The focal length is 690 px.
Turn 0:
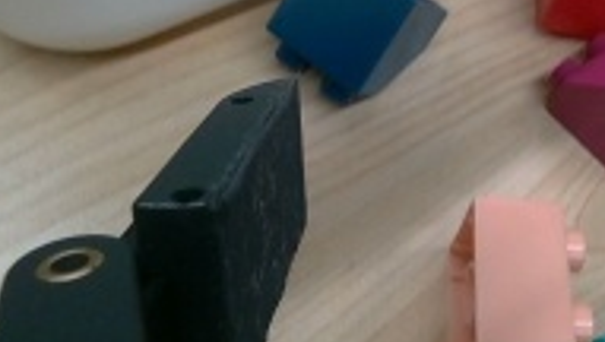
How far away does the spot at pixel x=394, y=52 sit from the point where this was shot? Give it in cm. 17.2 centimeters
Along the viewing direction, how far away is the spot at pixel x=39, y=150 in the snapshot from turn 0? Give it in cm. 18.1 centimeters
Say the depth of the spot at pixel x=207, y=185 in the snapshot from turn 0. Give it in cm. 7.5 centimeters
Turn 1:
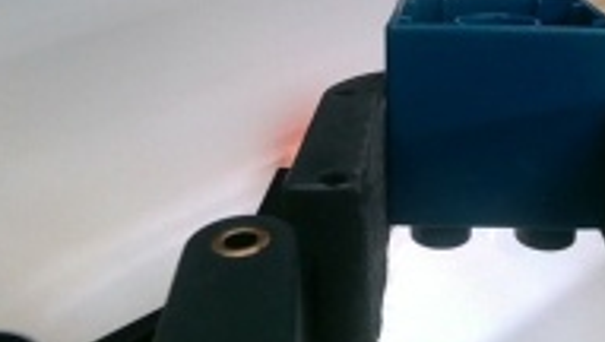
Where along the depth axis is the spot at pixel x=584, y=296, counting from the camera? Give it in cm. 29.6 centimeters
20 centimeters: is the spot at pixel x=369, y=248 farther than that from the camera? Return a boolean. false
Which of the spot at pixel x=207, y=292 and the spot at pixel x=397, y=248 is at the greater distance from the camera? the spot at pixel x=397, y=248
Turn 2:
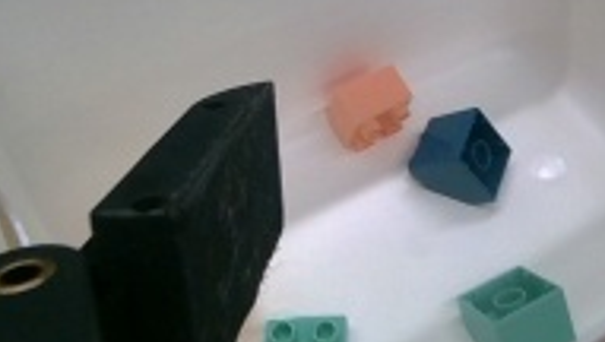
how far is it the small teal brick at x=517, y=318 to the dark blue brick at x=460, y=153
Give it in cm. 7.3 centimeters
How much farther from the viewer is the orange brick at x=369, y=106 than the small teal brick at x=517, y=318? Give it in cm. 5.6 centimeters
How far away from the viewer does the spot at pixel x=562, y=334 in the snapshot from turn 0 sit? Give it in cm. 12.7 centimeters
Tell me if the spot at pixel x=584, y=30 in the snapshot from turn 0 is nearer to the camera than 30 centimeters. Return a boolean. true
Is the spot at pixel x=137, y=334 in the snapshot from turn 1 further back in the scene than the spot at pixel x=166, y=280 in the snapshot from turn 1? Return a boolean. false
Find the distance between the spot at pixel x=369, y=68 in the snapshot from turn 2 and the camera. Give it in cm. 32.9 centimeters
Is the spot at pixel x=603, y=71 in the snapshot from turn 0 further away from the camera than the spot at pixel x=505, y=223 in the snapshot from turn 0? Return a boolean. true
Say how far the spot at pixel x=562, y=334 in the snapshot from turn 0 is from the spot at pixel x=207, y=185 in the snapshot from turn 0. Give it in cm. 8.3 centimeters
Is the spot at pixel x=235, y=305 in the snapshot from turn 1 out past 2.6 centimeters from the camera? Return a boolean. true
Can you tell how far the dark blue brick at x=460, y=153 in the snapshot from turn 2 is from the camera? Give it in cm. 28.9 centimeters
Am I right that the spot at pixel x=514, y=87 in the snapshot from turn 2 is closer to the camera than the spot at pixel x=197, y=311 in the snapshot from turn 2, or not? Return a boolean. false
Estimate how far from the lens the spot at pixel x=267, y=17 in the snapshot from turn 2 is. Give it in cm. 27.8 centimeters
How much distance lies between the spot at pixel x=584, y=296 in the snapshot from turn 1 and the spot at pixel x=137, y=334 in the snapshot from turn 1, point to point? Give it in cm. 26.6 centimeters
